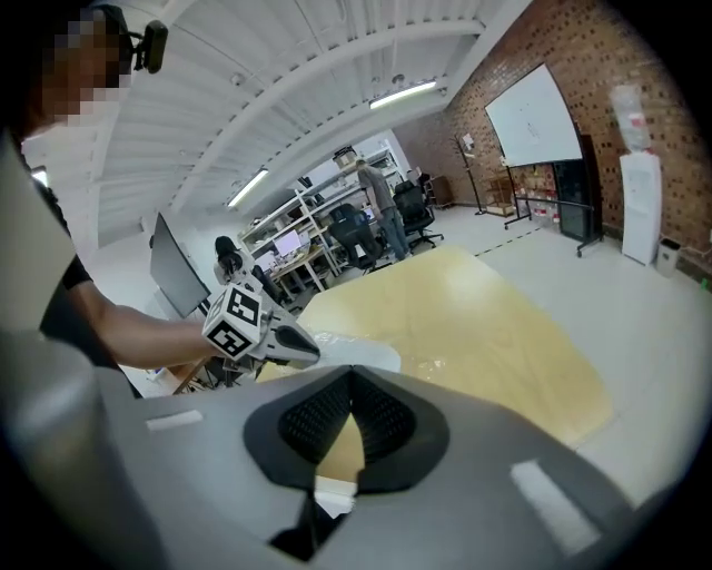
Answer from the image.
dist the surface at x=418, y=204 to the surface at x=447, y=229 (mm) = 821
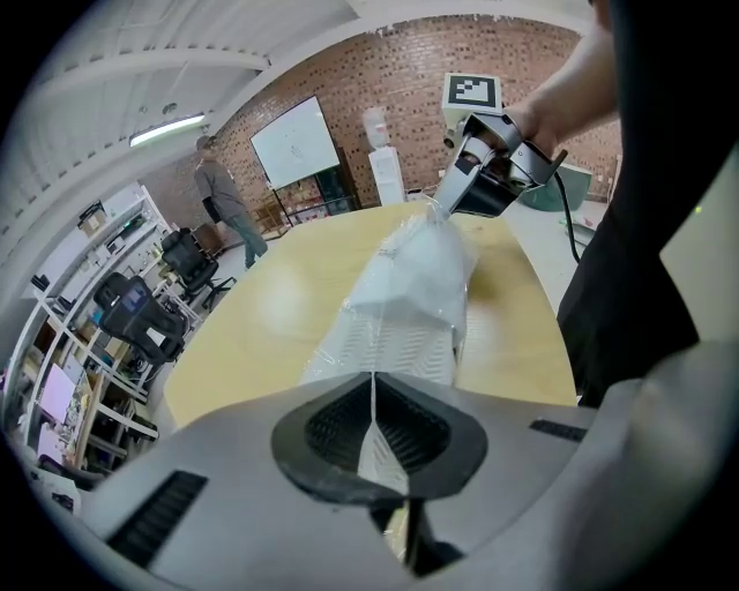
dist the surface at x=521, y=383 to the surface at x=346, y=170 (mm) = 2626
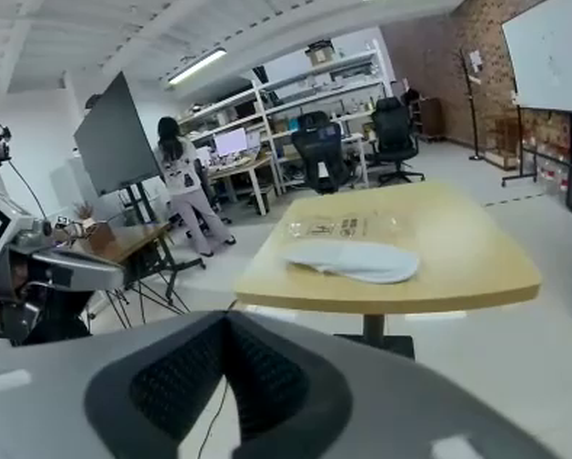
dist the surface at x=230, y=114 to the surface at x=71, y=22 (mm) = 3030
